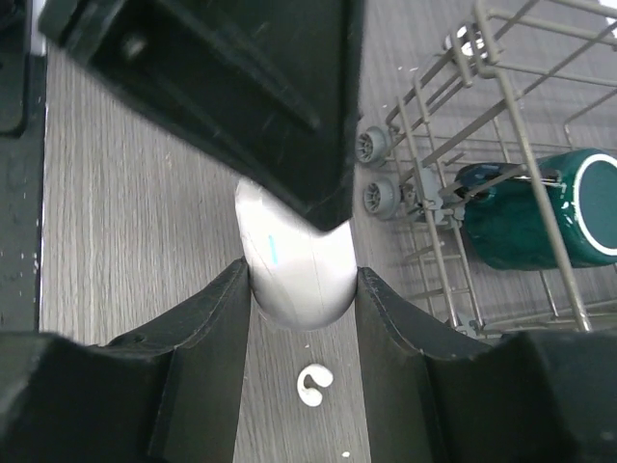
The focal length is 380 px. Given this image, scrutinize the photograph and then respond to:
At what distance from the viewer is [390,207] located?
0.306m

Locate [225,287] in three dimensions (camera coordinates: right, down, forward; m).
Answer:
(-0.026, 0.017, 0.115)

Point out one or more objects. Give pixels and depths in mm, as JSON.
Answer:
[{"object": "case", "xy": [294, 265], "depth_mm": 128}]

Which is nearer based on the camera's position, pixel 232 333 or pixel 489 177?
pixel 232 333

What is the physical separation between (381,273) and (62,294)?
0.763ft

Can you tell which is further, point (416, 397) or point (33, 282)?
point (33, 282)

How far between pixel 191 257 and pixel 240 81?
0.673 ft

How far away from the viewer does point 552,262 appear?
269 millimetres

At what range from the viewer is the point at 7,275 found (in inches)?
9.22

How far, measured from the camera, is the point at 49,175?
0.258 metres

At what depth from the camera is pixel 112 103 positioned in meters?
0.286

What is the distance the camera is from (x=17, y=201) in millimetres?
247

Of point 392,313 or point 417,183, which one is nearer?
point 392,313

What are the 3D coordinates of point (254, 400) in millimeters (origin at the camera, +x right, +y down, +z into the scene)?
(-38, 117, 259)

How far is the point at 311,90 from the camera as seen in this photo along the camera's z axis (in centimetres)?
9.0

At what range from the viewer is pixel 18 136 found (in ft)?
0.847

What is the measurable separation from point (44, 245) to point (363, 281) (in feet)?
0.744

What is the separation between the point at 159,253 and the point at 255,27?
0.712 ft
